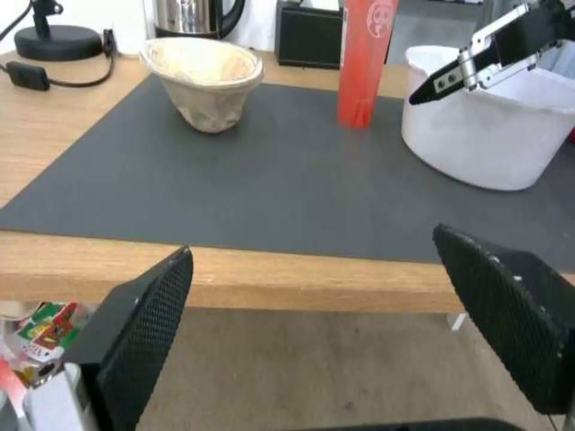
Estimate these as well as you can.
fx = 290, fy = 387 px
Operator: How far is the surface at column 313, row 268 from where the picture was taken?
[A] 138 millimetres
[B] 251 millimetres
[C] 832 millimetres
[D] 457 millimetres
Robot: B
Operator: Depth to the surface at column 234, row 343, please.
[A] 1778 millimetres
[B] 1040 millimetres
[C] 3039 millimetres
[D] 5195 millimetres
Robot: B
Operator: Estimate depth: the surface at column 70, row 40.
[A] 301 millimetres
[B] 1189 millimetres
[C] 598 millimetres
Robot: C
Operator: In this picture, how far from the camera is the surface at column 136, row 258?
[A] 1411 millimetres
[B] 440 millimetres
[C] 245 millimetres
[D] 788 millimetres
Robot: C
Operator: What distance is there between the surface at column 234, row 343 and the surface at column 313, row 268?
[A] 865 millimetres
[B] 191 millimetres
[C] 407 millimetres
[D] 90 millimetres
Robot: A
Operator: Which has the lower depth value, the surface at column 343, row 113 or the surface at column 439, row 101?
[A] the surface at column 439, row 101
[B] the surface at column 343, row 113
Robot: A
Operator: distance the surface at column 70, row 40 and the surface at column 136, row 258
[A] 131 millimetres
[B] 344 millimetres
[C] 559 millimetres
[D] 212 millimetres
Robot: C
Operator: Estimate how far from the lens the surface at column 419, row 373 is.
[A] 1054 millimetres
[B] 1780 millimetres
Robot: A
